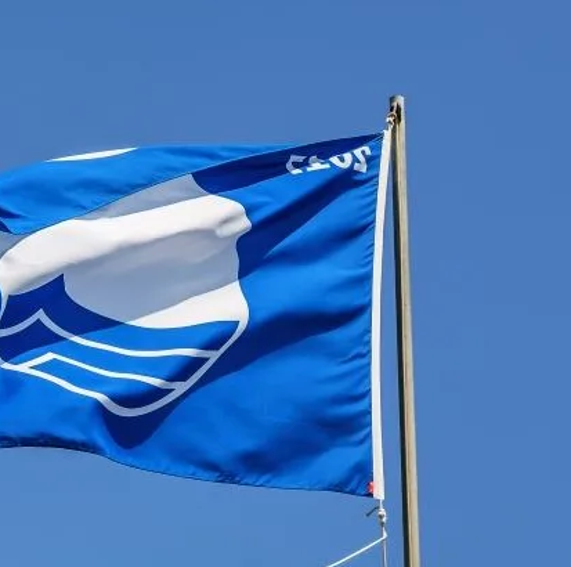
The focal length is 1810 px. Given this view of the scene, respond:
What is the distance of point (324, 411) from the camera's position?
756 cm

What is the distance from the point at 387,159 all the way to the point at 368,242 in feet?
1.28

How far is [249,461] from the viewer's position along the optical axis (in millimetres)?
7502

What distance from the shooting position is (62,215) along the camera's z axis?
837 cm

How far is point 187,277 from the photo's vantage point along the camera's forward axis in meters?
8.18

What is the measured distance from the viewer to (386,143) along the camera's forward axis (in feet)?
26.8

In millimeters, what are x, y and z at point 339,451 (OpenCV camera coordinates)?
(222, 692, 7472)

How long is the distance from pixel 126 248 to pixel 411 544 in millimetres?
2157

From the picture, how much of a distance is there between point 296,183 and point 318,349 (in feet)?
2.96

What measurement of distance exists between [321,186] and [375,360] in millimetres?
969

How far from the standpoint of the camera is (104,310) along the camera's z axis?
26.6 ft

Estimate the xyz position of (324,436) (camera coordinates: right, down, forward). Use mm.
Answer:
(161, 633, 7514)

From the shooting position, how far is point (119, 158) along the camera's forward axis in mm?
8456

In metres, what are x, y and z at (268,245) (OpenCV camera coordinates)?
(-0.08, -0.17, 8.23)

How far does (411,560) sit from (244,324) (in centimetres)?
150

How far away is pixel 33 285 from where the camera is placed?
8.15 meters

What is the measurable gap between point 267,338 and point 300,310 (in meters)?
0.19

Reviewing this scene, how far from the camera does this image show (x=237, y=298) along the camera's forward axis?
26.4ft
